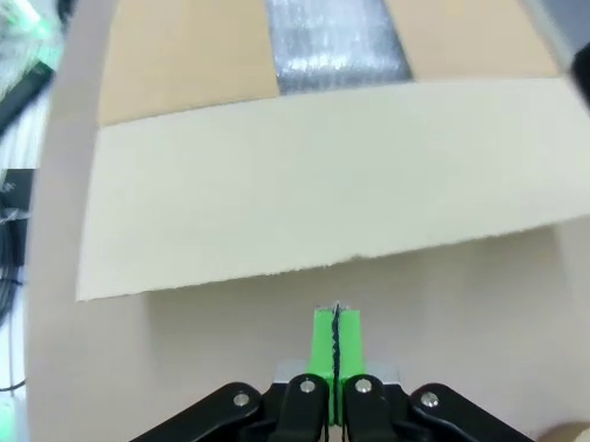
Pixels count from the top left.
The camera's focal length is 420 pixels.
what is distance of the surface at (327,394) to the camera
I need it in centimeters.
The depth is 10 centimeters.
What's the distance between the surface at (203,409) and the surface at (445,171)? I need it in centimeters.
I'd say 19 centimeters.
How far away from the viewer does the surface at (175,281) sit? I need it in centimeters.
20 centimeters, roughly.
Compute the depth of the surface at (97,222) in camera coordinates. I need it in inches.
Its depth is about 9 inches.
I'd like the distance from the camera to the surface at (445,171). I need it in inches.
9 inches.
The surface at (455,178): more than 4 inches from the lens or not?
yes
